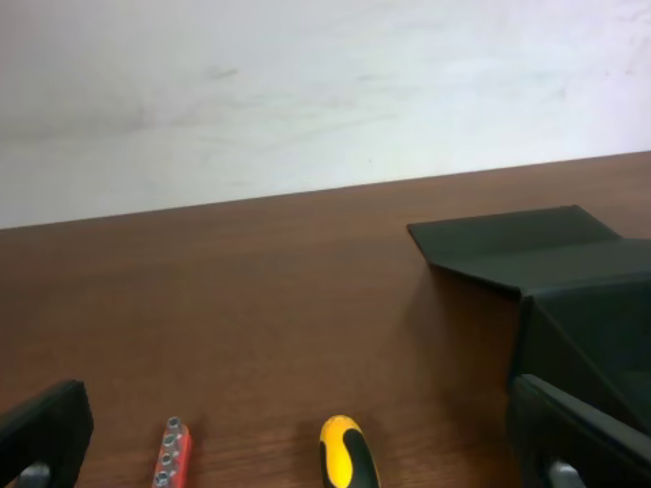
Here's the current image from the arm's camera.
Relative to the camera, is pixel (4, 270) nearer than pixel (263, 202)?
Yes.
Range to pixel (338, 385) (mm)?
322 mm.
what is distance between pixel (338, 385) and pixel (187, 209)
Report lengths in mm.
392 mm.
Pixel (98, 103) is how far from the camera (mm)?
545 mm.
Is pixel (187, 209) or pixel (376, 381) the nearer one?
Pixel (376, 381).
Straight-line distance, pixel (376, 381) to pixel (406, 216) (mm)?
273 mm.
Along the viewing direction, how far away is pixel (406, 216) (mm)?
554 mm.
